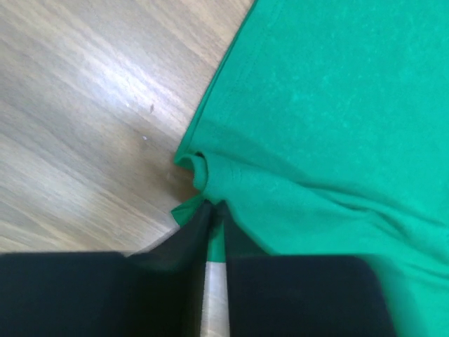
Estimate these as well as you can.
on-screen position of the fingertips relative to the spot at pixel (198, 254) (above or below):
Above.
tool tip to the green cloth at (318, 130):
5 inches.
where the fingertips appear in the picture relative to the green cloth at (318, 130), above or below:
Below.
